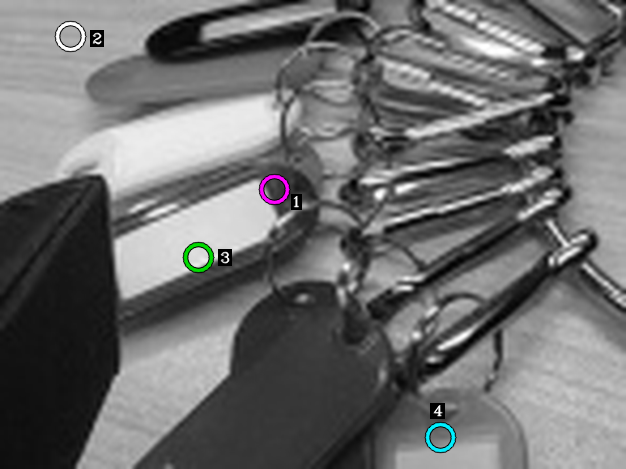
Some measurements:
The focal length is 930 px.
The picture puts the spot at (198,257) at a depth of 6.0 inches.
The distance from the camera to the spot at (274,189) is 6.2 inches.
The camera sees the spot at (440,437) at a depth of 5.0 inches.
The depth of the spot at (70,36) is 8.1 inches.
